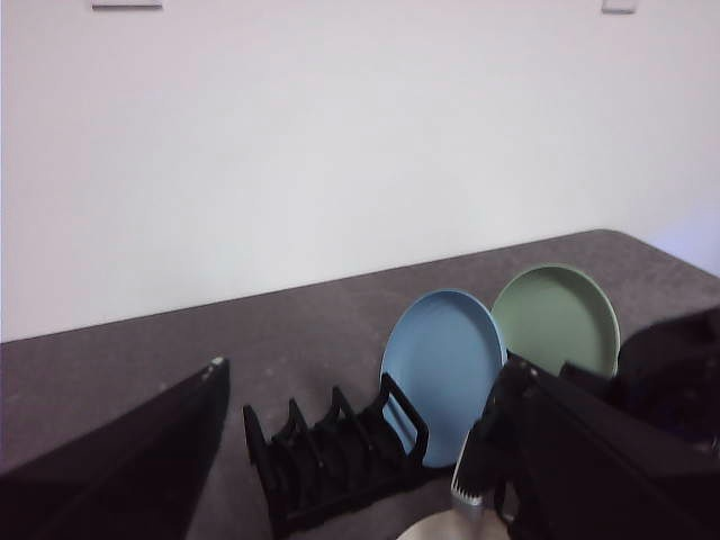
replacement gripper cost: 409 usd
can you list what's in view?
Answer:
there's a black rack, a blue plate, a green plate, part of a pale round item, dark gripper parts, a dark tabletop and a white wall.
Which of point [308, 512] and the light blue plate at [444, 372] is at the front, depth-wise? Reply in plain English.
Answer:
It looks like point [308, 512] is nearer.
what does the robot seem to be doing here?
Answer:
it looks like it's placing plates into a rack or taking them out.
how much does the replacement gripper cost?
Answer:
409 usd
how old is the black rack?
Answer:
i can't tell its age from a photo.
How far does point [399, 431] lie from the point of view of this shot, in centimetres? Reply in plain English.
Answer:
Point [399, 431] sits about 62.0 cm away.
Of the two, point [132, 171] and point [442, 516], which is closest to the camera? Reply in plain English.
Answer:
The closer one is point [442, 516].
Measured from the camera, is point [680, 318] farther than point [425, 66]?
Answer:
No
